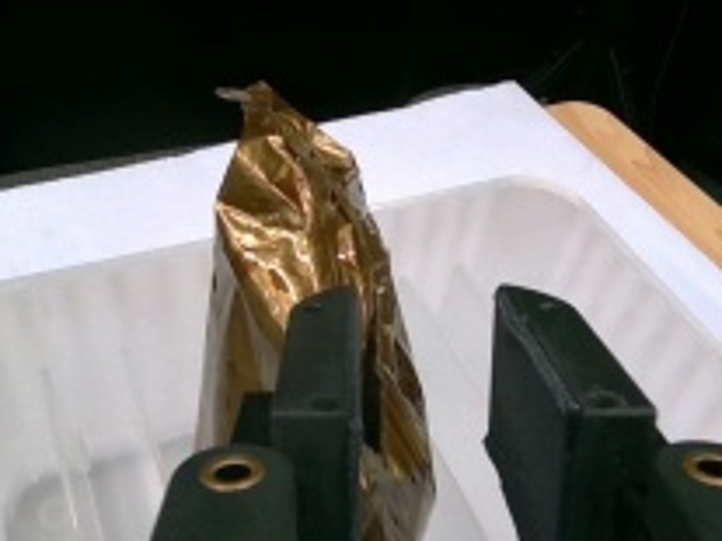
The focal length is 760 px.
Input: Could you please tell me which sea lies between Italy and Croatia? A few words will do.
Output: The Adriatic Sea
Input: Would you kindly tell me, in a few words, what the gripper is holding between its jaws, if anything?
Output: Nothing; the jaws are open
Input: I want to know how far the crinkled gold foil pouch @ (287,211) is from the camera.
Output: About 13.2 centimeters.
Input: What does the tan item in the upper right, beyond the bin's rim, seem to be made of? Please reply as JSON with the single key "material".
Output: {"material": "wood"}
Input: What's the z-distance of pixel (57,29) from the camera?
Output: About 114.5 centimeters.
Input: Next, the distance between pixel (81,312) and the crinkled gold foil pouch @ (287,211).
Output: About 13.6 centimeters.
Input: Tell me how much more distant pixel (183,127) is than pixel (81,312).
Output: About 110.8 centimeters.
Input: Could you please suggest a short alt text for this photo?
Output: Open gripper by a shiny gold pouch in a white bin
